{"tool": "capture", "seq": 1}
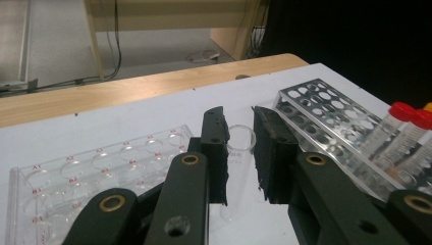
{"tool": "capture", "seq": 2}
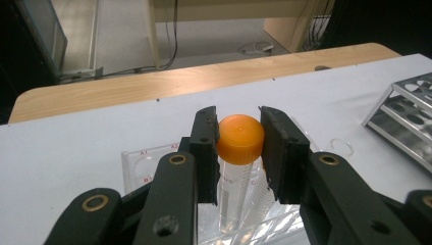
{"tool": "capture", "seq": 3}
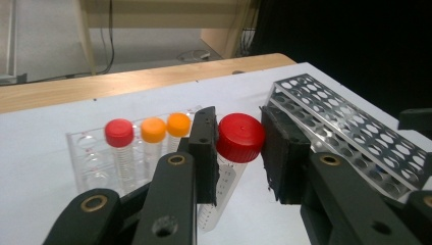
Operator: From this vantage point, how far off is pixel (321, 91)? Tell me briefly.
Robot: Along the camera's viewing axis, pixel (321, 91) is 0.40 m out.
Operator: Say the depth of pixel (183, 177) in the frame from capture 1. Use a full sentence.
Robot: From where the picture was taken, pixel (183, 177) in the frame from capture 1 is about 0.07 m away.
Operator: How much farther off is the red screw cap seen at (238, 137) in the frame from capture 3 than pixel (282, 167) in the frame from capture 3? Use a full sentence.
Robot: From the viewpoint, the red screw cap seen at (238, 137) in the frame from capture 3 is farther than pixel (282, 167) in the frame from capture 3 by approximately 0.02 m.
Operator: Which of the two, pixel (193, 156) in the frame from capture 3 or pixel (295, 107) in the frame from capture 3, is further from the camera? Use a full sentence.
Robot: Comparing how far pixel (193, 156) in the frame from capture 3 and pixel (295, 107) in the frame from capture 3 are from the camera, the farther is pixel (295, 107) in the frame from capture 3.
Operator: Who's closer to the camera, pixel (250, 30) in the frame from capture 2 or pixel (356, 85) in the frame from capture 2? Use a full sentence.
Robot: Of pixel (250, 30) in the frame from capture 2 and pixel (356, 85) in the frame from capture 2, nearest the camera position is pixel (356, 85) in the frame from capture 2.
